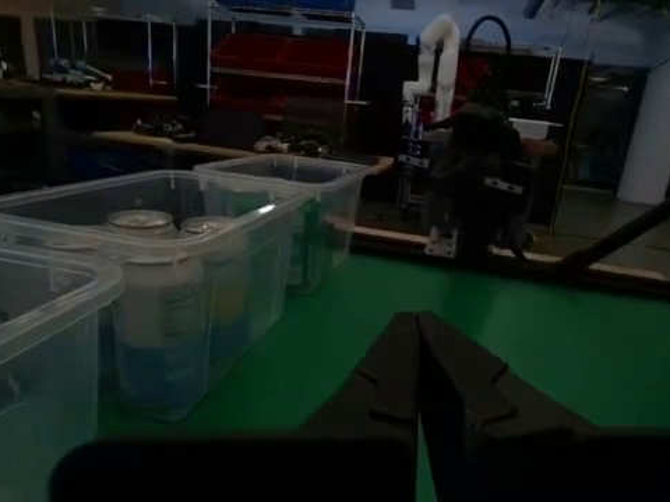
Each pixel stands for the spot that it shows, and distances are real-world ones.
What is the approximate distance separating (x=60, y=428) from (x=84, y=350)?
4.3 centimetres

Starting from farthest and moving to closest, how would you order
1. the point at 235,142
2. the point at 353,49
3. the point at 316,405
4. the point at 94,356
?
the point at 353,49 > the point at 235,142 > the point at 316,405 > the point at 94,356

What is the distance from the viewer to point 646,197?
4121mm

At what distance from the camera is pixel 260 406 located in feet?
1.23

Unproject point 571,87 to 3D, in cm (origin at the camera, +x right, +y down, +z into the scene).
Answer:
(202.2, -140.2, 371.1)

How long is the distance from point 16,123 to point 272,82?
1824 mm

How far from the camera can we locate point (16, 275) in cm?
26.8

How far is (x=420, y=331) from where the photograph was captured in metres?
0.09

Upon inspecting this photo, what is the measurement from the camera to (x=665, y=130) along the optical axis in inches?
157.47

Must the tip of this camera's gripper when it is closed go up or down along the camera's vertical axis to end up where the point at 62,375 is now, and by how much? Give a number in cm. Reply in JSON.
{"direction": "down", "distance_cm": 4.2}

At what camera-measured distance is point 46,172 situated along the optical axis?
3.06 metres

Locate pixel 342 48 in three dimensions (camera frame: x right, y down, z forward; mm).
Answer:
(64, -1543, 3448)

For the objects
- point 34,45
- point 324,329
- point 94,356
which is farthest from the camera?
point 34,45

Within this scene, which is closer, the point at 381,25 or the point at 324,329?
the point at 324,329

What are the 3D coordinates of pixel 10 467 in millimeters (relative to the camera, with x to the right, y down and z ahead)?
(-152, 102, 222)

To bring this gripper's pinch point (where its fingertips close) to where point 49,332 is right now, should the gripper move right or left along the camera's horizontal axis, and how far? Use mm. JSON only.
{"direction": "left", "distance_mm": 145}

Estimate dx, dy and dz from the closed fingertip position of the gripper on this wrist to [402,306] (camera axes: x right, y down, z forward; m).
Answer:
(0.070, 0.052, 0.476)

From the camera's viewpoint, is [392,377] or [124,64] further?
[124,64]

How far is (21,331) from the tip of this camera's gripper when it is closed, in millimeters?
170

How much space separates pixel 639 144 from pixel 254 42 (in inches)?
142.30

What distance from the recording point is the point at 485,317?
1.861 feet

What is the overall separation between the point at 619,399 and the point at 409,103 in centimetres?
259.9

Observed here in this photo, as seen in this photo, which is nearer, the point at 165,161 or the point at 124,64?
the point at 165,161

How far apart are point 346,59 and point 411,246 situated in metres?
3.01

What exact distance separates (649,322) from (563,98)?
377.6cm

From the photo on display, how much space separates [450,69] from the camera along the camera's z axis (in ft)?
8.58

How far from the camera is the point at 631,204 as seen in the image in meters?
4.19
